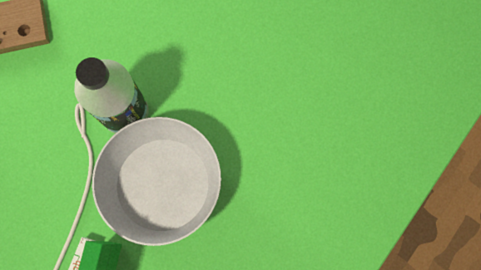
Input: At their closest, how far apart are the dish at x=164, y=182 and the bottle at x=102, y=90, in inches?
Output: 0.2 in
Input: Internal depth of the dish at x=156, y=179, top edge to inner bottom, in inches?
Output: 2.0 in
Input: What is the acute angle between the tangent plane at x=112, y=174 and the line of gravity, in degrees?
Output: 22 degrees
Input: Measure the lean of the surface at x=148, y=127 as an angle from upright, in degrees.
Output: 15 degrees
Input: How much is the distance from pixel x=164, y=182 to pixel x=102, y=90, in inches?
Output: 6.3 in
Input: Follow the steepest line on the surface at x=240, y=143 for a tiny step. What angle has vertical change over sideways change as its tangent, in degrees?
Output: 0 degrees
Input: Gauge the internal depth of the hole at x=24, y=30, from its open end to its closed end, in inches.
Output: 0.5 in
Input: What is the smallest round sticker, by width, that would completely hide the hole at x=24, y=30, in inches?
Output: 0.7 in
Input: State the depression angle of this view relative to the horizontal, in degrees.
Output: 78 degrees
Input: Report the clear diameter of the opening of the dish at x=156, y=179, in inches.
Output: 5.5 in
